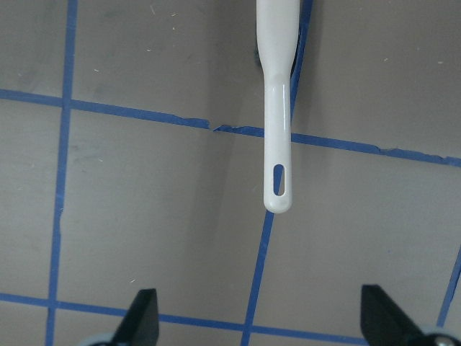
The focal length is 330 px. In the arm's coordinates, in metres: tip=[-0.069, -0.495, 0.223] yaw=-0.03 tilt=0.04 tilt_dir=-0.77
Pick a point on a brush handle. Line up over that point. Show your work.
Brush handle: pixel (277, 16)
Spot straight below the gripper: (238, 199)
Error right in the picture ~ 0.036 m
Error up in the picture ~ 0.176 m
Picture right, in the arm's axes = (cos(yaw), sin(yaw)) = (cos(-0.03), sin(-0.03)) = (1.000, -0.030)
Picture up, in the arm's axes = (-sin(yaw), cos(yaw)) = (0.030, 1.000)
Move = error right * picture right + error up * picture up = 0.036 * (1.000, -0.030) + 0.176 * (0.030, 1.000) = (0.041, 0.175) m
Goal = tip + move = (-0.069, -0.495) + (0.041, 0.175) = (-0.028, -0.320) m
Distance to move = sqrt(0.041**2 + 0.175**2) = 0.180 m
Lined up before the move (within 0.02 m)? 0.180 >= 0.02, so no
